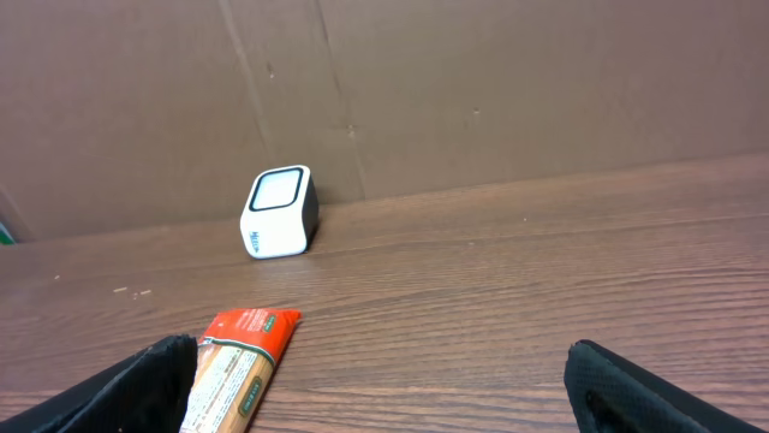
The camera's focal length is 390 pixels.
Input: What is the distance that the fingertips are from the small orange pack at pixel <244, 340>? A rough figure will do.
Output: Approximately 29 cm.
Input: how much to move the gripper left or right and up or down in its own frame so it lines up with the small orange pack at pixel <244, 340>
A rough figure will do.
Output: Left 12 cm and down 18 cm.
